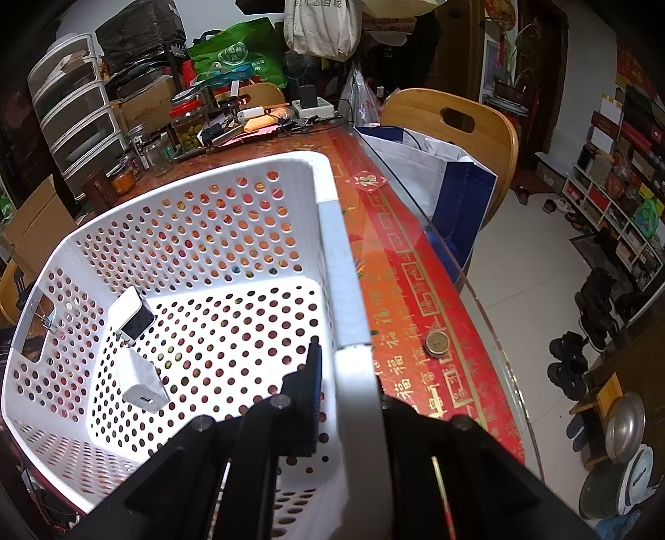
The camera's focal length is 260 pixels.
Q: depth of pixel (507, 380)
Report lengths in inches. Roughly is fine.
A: around 7 inches
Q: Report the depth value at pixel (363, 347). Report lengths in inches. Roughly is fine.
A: around 3 inches
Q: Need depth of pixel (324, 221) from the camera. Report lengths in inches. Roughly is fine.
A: around 4 inches
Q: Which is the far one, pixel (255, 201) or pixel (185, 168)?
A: pixel (185, 168)
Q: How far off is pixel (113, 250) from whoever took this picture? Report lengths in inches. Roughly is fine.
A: around 8 inches
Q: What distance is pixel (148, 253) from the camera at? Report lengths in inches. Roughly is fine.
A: around 8 inches
